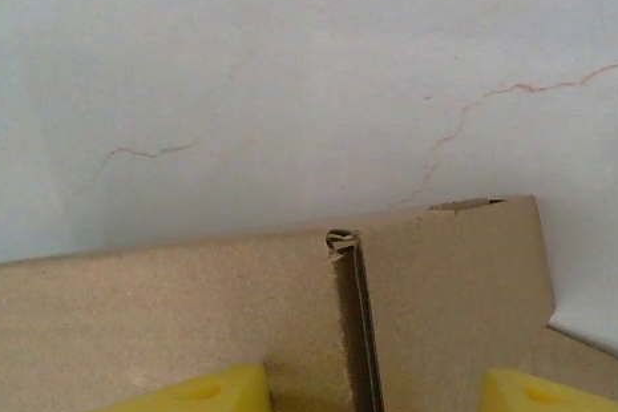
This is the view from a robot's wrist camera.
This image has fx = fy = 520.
From the wrist camera view, is the paper box seen at column 145, row 297 on the gripper's left side?
Yep.

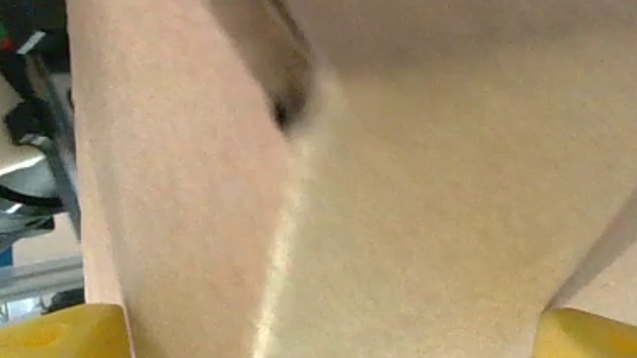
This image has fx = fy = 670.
From the wrist camera view, is the box seen at column 462, row 200 on the gripper's left side?
Nope.

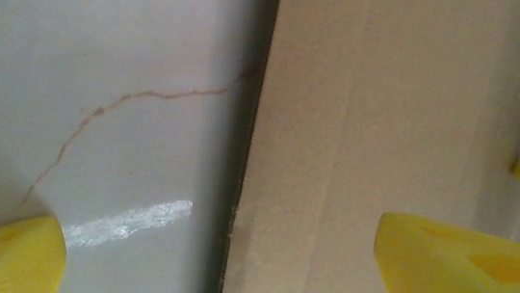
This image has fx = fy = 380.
From the wrist camera view, is the thin brown crack seen at column 99, row 112 on the gripper's left side?
Yep.

